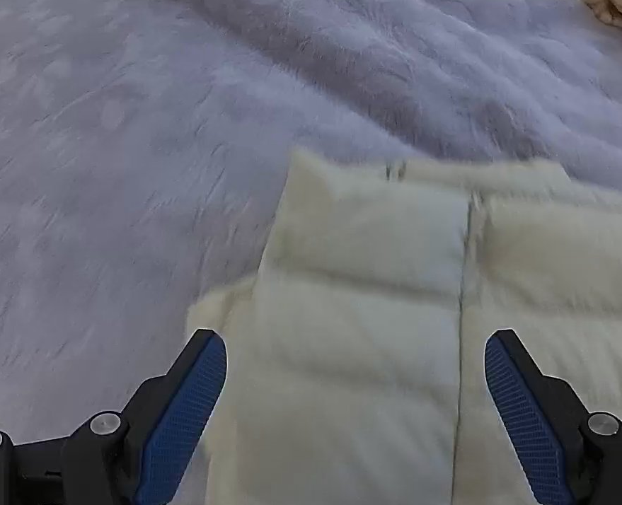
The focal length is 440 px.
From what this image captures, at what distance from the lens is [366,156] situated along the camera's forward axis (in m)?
0.231

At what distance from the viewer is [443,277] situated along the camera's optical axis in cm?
15.6

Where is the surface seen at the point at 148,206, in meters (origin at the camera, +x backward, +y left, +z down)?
(-0.214, 0.084, -0.022)

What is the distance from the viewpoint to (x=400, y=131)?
23.8cm

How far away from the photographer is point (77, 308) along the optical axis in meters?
0.193

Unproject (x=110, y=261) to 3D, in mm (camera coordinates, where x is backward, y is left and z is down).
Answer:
(-203, 102, 6)

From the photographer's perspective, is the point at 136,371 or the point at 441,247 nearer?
the point at 441,247

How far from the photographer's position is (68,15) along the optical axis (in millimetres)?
274

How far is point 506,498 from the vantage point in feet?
0.395

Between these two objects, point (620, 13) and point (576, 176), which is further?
point (620, 13)

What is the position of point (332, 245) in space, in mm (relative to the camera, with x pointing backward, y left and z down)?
(-162, -8, -2)

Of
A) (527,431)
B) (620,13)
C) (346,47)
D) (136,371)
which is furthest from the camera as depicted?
(620,13)

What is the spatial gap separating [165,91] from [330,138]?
10.6 cm

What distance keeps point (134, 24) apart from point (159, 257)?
186 mm

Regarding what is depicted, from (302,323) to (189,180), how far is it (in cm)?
11.2

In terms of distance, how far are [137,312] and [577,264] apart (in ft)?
0.647

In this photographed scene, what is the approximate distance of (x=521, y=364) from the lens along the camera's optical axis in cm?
9.1

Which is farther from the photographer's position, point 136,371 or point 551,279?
point 136,371

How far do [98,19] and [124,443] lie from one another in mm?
318

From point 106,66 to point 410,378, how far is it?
26.4 cm

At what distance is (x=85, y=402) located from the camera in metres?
0.178

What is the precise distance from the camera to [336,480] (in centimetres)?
12.8

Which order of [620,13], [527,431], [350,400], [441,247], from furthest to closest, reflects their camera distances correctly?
[620,13] → [441,247] → [350,400] → [527,431]
